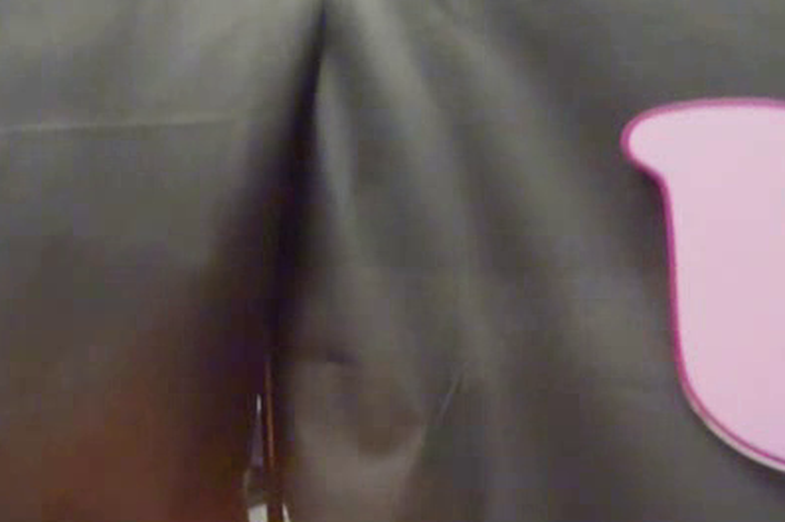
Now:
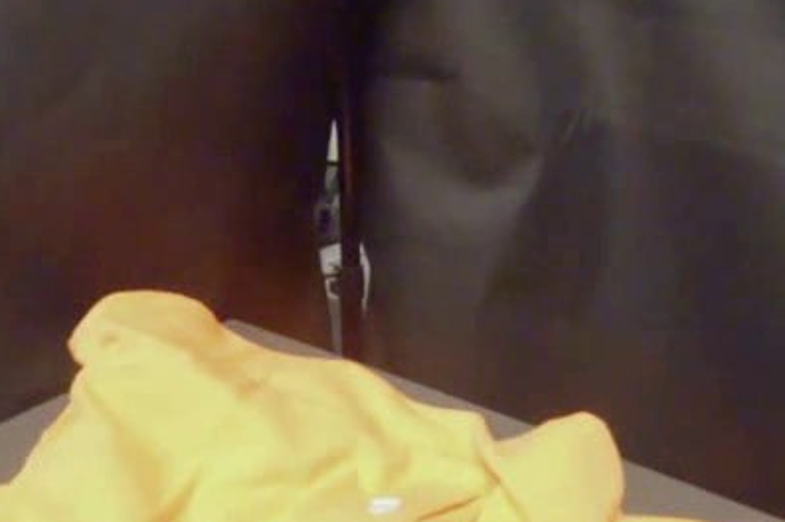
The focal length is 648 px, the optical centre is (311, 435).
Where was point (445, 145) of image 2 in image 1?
[348, 421]
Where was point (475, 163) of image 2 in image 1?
[373, 436]
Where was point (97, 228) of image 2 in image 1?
[64, 489]
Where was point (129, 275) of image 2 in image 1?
out of view
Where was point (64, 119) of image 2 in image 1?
[40, 398]
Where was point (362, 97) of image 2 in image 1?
[281, 377]
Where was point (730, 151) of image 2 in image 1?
[582, 397]
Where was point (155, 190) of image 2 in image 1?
[109, 461]
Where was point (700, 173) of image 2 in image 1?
[558, 420]
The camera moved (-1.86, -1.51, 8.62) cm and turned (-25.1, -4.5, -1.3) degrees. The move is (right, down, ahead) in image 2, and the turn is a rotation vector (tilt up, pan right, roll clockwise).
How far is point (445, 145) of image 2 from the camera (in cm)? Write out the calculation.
Same point in image 1: (348, 421)
Lens distortion: too large to triangulate
Depth by eye ≈ 42.3 cm
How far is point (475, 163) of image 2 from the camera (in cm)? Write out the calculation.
Same point in image 1: (373, 436)
Lens distortion: too large to triangulate
Depth by eye ≈ 42.0 cm
